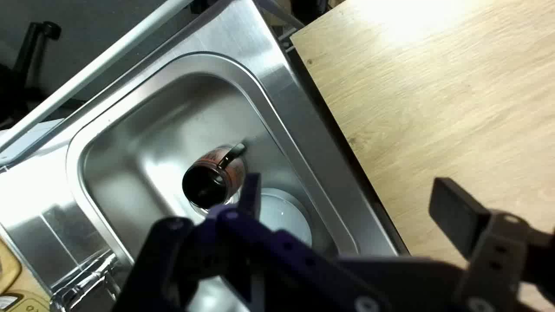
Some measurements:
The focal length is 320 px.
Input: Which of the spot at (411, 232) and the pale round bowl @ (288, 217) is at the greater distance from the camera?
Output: the pale round bowl @ (288, 217)
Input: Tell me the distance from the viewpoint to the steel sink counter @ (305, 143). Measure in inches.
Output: 18 in
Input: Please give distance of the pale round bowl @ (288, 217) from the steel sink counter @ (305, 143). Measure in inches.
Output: 10 in
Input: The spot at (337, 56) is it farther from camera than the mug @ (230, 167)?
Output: no
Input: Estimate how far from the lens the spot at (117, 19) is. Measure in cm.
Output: 163 cm
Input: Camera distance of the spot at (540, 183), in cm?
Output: 41 cm
